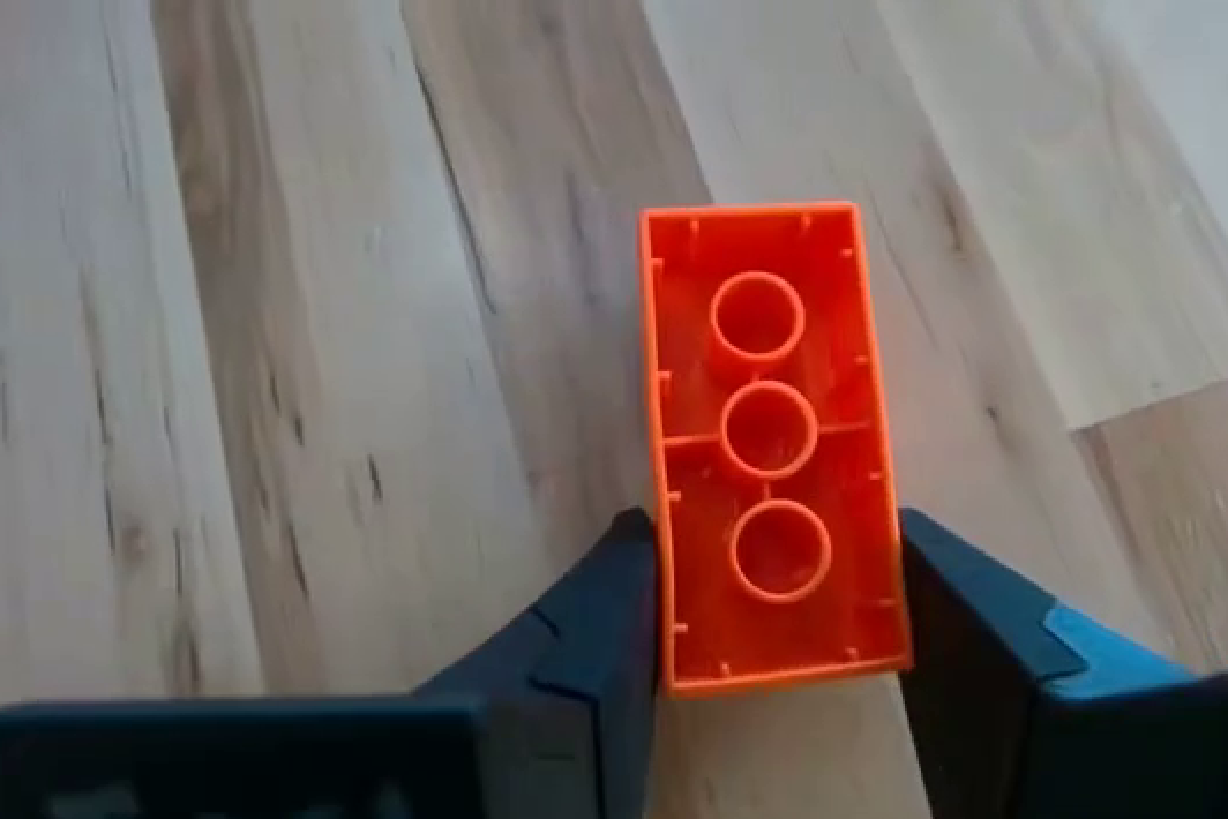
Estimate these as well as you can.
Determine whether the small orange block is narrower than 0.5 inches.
Nope

